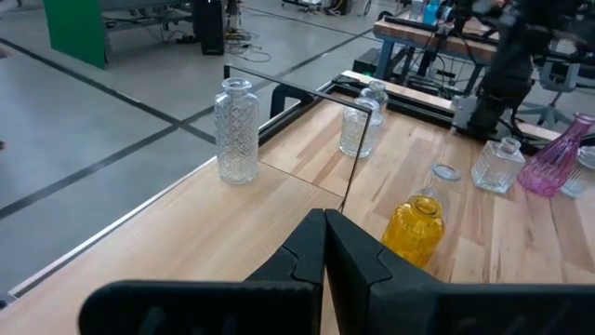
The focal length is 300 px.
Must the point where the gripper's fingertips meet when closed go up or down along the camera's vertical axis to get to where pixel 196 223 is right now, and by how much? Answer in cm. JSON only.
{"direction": "down", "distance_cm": 4.3}

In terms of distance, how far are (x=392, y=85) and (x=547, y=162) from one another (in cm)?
45.5

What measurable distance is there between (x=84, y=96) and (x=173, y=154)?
1104mm

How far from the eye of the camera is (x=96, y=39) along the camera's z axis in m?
2.671

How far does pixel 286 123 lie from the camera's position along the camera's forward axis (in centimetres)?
63.6

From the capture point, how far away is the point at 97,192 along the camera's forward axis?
1573mm

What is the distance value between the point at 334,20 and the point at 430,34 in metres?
4.023

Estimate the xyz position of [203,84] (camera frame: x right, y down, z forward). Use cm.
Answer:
(-87.7, -78.3, 274.2)

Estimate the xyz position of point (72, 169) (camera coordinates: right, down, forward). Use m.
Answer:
(-1.279, -0.002, 1.685)

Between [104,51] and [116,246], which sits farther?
[104,51]

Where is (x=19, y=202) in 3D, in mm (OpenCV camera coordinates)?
(-1371, 158, 1463)

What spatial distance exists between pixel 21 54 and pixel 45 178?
205.5 cm

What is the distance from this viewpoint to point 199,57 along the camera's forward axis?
3.255m

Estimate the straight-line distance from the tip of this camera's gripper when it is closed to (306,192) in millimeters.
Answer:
305

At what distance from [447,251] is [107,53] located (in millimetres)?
3341

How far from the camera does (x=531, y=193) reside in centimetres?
54.3

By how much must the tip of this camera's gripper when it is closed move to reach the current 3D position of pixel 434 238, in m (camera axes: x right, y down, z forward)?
(0.142, 0.058, 0.228)

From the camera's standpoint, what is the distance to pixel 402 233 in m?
0.347

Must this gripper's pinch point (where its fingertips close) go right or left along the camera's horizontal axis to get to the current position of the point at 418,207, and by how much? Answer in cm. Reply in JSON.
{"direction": "right", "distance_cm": 12.5}

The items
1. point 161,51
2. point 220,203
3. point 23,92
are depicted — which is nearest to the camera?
point 220,203

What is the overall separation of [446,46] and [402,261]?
5.572 feet

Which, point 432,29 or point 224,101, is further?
point 432,29

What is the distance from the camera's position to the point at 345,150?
0.577 metres

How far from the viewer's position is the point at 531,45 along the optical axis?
447 mm

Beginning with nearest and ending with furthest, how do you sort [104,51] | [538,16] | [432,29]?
[538,16] < [432,29] < [104,51]

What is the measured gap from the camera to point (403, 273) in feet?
0.203

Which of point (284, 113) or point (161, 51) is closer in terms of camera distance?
point (284, 113)
